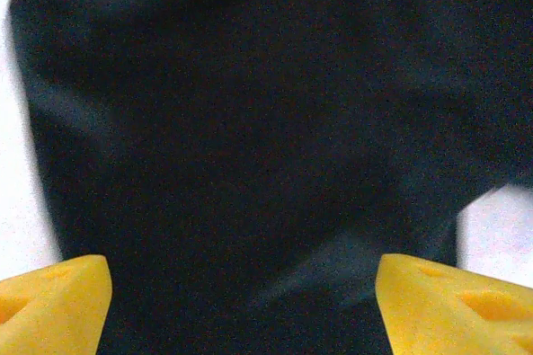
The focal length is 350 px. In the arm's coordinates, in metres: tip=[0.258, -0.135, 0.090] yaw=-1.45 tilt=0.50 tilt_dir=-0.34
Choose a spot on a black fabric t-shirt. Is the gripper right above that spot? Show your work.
Black fabric t-shirt: pixel (272, 107)
Going straight down, the gripper lands at: (206, 217)
Gap right in the picture ≈ 0.031 m
Gap up in the picture ≈ 0.050 m
Picture right, in the arm's axes = (cos(yaw), sin(yaw)) = (cos(-1.45), sin(-1.45)) = (0.121, -0.993)
Picture up, in the arm's axes = (-sin(yaw), cos(yaw)) = (0.993, 0.121)
Move = gap right × picture right + gap up × picture up = 0.031 × (0.121, -0.993) + 0.050 × (0.993, 0.121) = (0.053, -0.025) m
Target = tip + move = (0.258, -0.135) + (0.053, -0.025) = (0.311, -0.160) m
Distance to move = √(0.053² + (-0.025)²) = 0.059 m
Lined up (within 0.02 m)? 0.059 ≥ 0.02, so no
